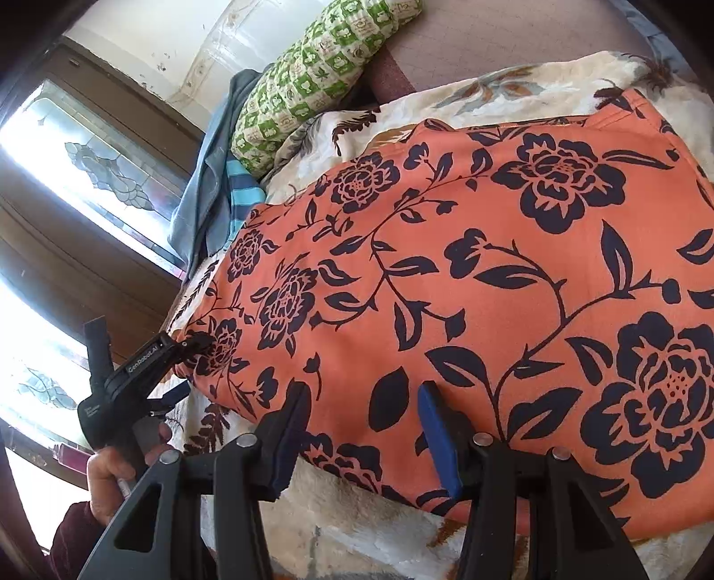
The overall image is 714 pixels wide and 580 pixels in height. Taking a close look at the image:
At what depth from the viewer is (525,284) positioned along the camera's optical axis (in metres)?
0.105

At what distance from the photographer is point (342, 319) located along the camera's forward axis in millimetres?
163

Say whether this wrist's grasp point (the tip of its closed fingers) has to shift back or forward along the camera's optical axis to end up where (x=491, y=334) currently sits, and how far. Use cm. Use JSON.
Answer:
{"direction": "back", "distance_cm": 2.1}

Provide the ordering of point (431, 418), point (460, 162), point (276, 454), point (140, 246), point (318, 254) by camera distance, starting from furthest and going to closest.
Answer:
point (140, 246)
point (318, 254)
point (460, 162)
point (431, 418)
point (276, 454)

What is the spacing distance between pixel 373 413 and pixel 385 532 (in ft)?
0.203

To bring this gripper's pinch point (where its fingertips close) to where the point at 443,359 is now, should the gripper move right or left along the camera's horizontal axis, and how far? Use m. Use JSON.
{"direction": "right", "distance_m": 0.035}

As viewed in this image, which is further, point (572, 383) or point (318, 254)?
point (318, 254)

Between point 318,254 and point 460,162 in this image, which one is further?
point 318,254

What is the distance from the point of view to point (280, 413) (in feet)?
0.306

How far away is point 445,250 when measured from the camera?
137mm

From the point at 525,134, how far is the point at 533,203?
5.9 cm

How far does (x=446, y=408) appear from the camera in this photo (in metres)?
0.095

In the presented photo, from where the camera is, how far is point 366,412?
12.6 cm

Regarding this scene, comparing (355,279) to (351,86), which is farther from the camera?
(351,86)

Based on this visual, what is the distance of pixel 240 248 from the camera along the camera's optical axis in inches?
12.72

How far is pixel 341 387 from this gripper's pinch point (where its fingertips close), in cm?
1.6

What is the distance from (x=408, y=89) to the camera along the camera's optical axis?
0.357 meters

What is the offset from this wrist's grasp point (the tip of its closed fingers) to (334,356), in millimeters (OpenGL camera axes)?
(-17, 13, -23)

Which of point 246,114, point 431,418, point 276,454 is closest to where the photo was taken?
point 276,454

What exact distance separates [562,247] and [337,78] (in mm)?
458

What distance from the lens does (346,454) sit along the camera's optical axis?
0.394ft

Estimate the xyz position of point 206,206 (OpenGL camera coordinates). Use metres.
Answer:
(-0.344, 0.237, -0.503)

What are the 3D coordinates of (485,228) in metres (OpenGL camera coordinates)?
(0.063, 0.044, -0.125)

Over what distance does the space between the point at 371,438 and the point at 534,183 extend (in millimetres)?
153

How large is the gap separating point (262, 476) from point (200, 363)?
0.212m

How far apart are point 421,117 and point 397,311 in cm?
31.0

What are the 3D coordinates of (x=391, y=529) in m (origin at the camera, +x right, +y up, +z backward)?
(0.014, -0.101, -0.100)
